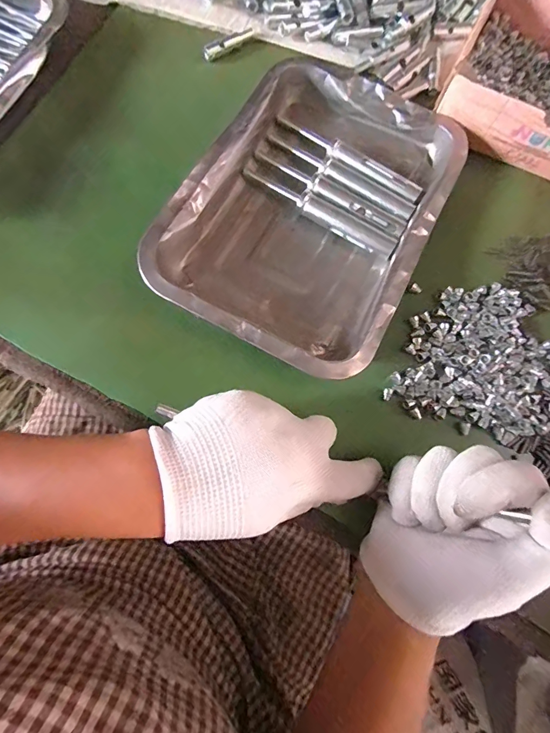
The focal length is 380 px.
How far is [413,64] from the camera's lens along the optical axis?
35.7 cm

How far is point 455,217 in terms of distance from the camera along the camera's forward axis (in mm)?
327

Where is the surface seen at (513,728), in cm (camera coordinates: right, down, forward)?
(25.1, 38.1, 40.3)

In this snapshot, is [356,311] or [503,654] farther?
[503,654]

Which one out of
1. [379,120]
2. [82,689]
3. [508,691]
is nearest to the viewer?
[82,689]

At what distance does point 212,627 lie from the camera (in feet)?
1.088

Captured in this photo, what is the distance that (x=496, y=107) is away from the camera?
30.3 cm

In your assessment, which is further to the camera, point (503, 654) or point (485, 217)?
point (503, 654)

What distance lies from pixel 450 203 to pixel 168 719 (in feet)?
1.314

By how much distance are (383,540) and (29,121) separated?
0.454 m

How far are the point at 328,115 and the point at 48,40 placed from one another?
0.851ft

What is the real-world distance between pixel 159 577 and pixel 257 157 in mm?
375

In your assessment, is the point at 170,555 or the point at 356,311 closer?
the point at 356,311

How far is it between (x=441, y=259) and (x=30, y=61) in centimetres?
40.0

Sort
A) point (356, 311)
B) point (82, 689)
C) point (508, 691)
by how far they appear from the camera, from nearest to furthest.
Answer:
point (82, 689), point (356, 311), point (508, 691)

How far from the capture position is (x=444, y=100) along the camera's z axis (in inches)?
12.49

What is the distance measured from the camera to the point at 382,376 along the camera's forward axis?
0.987 feet

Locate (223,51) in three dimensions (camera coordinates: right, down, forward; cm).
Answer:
(-4.9, -29.9, 36.4)

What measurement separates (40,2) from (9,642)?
512mm

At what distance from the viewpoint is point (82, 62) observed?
36.3cm

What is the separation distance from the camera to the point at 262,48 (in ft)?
1.217

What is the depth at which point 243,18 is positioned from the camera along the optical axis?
380 millimetres

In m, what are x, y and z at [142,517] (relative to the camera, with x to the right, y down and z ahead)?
(-0.070, 0.080, 0.204)
